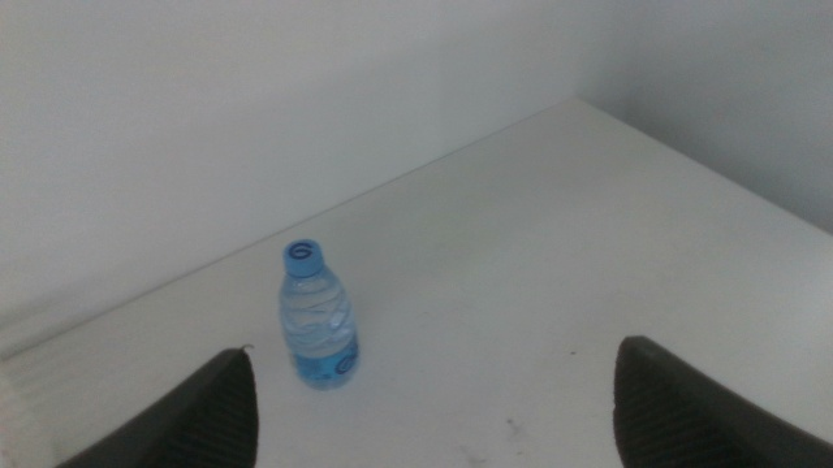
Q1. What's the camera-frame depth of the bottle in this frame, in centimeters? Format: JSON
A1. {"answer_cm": 49.4}

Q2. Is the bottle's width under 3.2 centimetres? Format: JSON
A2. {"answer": false}

